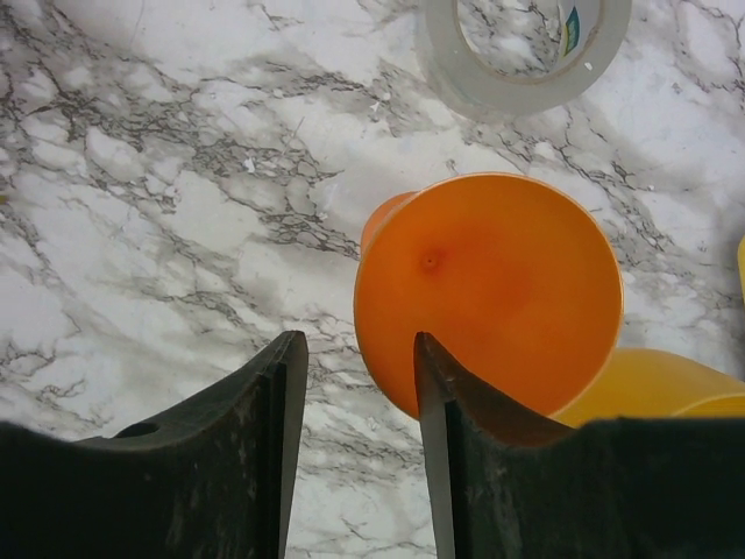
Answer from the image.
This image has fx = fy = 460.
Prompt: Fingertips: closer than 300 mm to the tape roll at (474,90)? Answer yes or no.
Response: Yes

